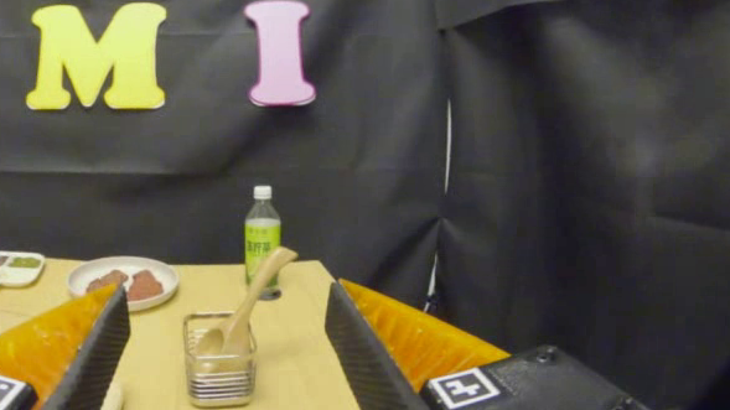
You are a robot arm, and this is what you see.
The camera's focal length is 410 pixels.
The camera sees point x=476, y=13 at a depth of 88 centimetres.
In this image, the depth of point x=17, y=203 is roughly 70 centimetres.
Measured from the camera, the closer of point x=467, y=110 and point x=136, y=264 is point x=136, y=264.
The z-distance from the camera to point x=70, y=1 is 65 centimetres.
